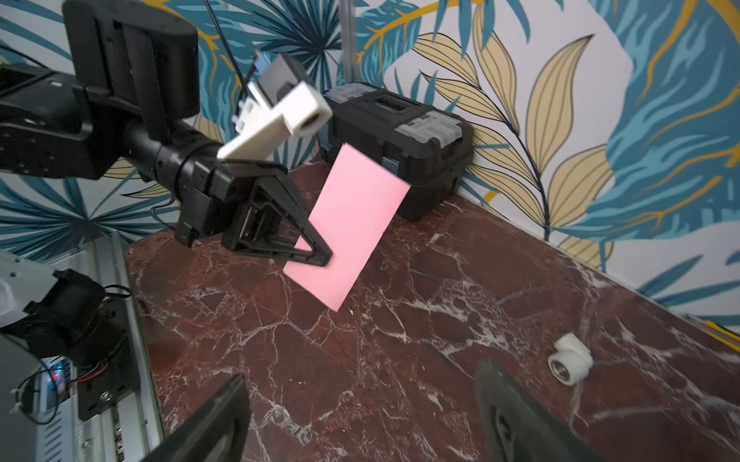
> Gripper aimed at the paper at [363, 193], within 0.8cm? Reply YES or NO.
NO
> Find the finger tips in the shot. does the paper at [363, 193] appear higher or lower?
higher
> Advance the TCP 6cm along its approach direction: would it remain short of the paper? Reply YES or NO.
YES
